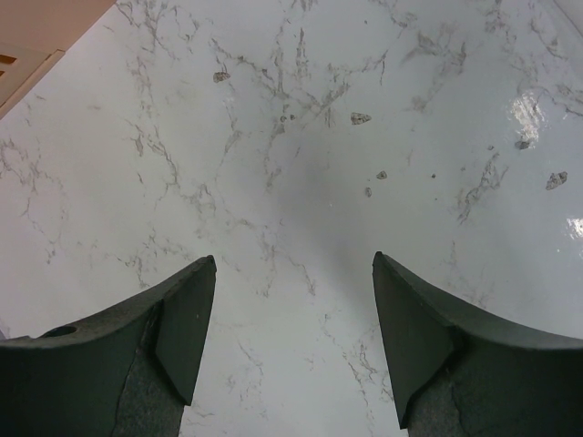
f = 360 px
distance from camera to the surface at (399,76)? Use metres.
around 0.186 m

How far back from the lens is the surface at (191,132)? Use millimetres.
around 222 mm

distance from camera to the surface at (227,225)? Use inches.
around 9.1 in

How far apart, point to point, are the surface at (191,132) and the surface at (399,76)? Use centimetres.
around 12.6 cm

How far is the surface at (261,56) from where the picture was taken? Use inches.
around 7.9 in

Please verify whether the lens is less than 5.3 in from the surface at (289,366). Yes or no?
no

